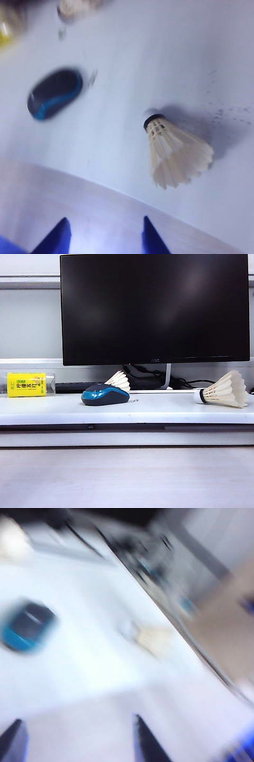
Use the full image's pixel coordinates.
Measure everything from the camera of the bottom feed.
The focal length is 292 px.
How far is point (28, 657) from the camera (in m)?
0.357
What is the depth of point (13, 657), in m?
0.346
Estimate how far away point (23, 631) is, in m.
0.342
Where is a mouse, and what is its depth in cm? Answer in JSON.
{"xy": [27, 626], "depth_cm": 34.7}
